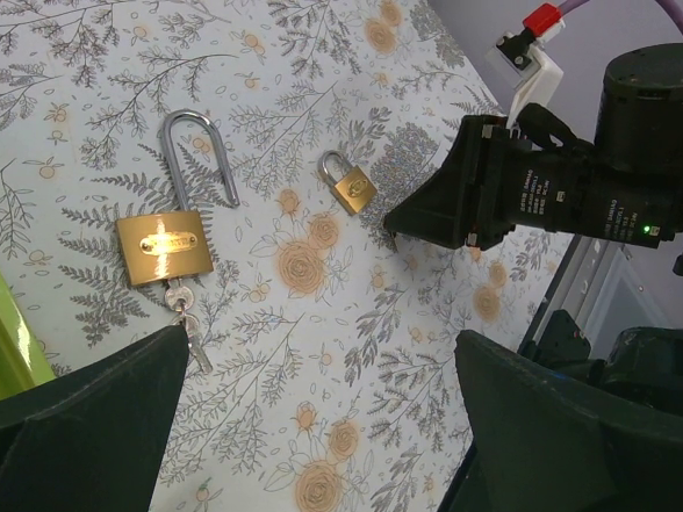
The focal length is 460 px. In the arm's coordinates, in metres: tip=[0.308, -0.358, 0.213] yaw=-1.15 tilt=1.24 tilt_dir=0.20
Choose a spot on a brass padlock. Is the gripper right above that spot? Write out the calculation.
Brass padlock: at (354, 190)
Where the gripper would land: (173, 379)
Error right in the picture ≈ 0.135 m
Error up in the picture ≈ 0.169 m
Picture right, in the arm's axes = (cos(yaw), sin(yaw)) = (cos(-1.15), sin(-1.15)) = (0.408, -0.913)
Picture up, in the arm's axes = (-sin(yaw), cos(yaw)) = (0.913, 0.408)
Move = error right × picture right + error up × picture up = 0.135 × (0.408, -0.913) + 0.169 × (0.913, 0.408) = (0.209, -0.054) m
Target = tip + move = (0.308, -0.358) + (0.209, -0.054) = (0.517, -0.412) m
Length of the move = √(0.209² + (-0.054)²) = 0.216 m
Lined up (within 0.02 m)? 0.216 ≥ 0.02, so no
